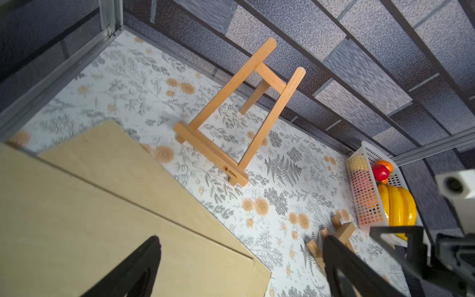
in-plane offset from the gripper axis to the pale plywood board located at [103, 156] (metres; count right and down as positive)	(-0.241, 0.057)
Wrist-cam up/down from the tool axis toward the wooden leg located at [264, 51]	up
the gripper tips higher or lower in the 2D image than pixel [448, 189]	lower
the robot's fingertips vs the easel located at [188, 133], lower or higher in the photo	lower
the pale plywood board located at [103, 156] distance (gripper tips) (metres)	0.314
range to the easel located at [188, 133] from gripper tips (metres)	0.284
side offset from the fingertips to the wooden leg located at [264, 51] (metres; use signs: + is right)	0.043
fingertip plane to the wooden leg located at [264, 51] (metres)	0.269
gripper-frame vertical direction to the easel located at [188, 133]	down
